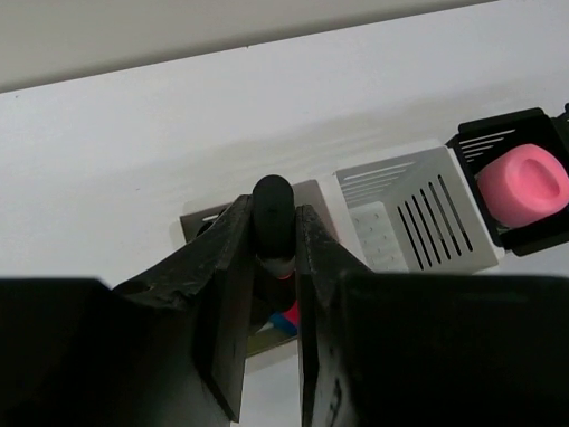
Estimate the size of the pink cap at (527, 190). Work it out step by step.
Actual size ~ 4.0 cm
Opposite edges: (508, 152), (541, 218)
Size in pixels = sqrt((541 - 508)**2 + (218 - 152)**2) = 74 px
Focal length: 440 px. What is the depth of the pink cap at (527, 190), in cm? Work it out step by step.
Distance from the camera = focal length * actual size / size in pixels = 440 * 4.0 / 74 = 23.8 cm
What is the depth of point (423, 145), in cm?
26.2
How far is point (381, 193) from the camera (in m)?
0.34
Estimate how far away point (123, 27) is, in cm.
33.0
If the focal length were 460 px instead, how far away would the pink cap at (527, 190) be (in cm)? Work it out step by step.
Distance from the camera = focal length * actual size / size in pixels = 460 * 4.0 / 74 = 24.9 cm
